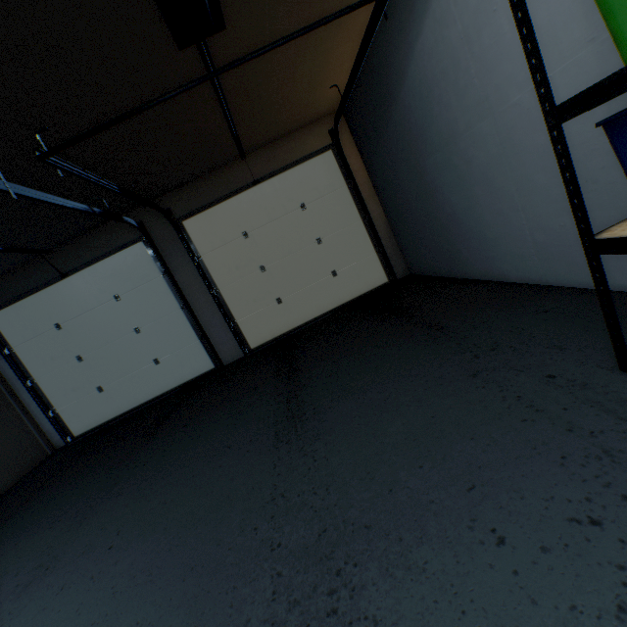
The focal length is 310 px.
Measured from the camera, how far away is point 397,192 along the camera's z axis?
3834 mm

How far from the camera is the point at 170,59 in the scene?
81.0 inches

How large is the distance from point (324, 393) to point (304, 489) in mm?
871

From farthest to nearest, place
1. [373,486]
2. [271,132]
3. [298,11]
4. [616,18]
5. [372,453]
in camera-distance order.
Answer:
[271,132] → [298,11] → [372,453] → [373,486] → [616,18]

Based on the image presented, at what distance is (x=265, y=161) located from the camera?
429 cm

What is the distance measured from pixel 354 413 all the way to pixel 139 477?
179 centimetres

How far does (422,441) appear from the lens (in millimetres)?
1395

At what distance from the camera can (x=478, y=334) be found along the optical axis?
2055 mm

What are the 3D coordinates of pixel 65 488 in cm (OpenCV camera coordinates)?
(-232, 163, 292)

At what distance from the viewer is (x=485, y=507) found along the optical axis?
1.00 metres

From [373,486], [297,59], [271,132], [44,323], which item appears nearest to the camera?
[373,486]

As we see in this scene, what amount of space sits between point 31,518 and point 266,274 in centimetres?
339

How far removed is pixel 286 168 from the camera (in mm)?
4305

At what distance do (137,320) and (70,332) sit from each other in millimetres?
922

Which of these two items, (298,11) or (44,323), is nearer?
(298,11)

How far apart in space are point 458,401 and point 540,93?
1.26m

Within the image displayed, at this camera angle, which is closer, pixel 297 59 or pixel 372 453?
pixel 372 453

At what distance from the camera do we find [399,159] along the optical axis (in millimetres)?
3412

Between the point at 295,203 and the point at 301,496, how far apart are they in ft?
12.5

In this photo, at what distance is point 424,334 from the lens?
2441mm

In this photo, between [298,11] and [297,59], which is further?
[297,59]

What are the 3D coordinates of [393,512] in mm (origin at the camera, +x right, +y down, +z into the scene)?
(289, 720, 1133)

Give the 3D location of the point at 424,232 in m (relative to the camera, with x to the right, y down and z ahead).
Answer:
(1.29, -0.94, 3.65)
